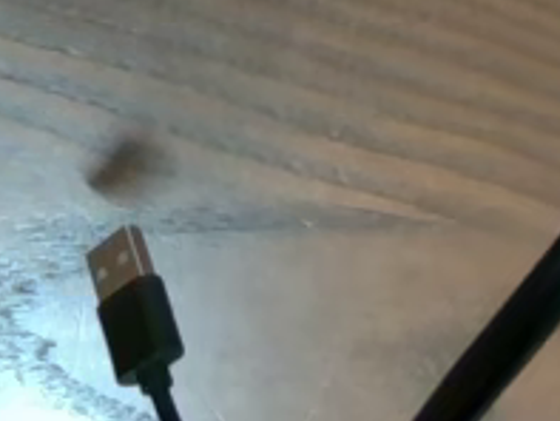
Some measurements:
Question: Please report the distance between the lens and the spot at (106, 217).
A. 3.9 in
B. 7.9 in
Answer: B

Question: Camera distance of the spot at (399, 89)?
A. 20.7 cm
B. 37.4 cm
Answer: A

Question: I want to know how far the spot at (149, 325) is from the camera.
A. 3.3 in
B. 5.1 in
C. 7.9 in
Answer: C

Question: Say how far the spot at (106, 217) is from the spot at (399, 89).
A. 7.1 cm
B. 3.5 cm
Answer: A

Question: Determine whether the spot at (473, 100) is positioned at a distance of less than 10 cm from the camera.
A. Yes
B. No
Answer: B

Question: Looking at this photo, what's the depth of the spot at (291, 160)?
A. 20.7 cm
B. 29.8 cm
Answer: A

